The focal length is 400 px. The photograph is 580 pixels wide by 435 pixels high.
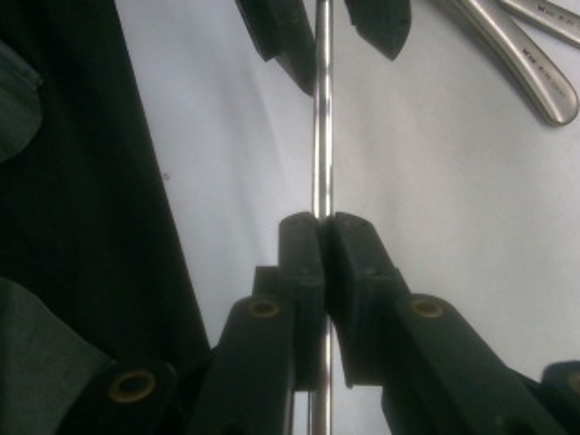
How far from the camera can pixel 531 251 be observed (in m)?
0.178

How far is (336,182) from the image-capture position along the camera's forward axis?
17.4 centimetres

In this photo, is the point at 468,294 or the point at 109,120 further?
the point at 109,120

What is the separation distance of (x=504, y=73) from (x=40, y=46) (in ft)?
0.782

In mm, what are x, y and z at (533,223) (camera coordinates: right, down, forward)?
(111, 3, 179)

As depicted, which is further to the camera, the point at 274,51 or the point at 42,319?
the point at 42,319

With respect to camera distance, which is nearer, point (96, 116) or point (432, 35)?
point (432, 35)

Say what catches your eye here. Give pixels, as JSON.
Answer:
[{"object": "thin shiny metal rod", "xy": [321, 116]}]

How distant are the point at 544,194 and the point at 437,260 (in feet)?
0.193

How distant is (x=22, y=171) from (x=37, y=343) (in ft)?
0.302

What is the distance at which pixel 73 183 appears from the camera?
211mm

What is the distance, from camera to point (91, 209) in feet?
0.677

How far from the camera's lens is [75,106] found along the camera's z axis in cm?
21.3

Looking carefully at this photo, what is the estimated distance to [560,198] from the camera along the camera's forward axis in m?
0.180

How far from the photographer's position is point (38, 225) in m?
0.208

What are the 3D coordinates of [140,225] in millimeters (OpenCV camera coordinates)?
(-71, 4, 187)

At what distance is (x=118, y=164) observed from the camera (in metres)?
0.203

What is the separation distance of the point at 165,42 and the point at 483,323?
0.614 feet
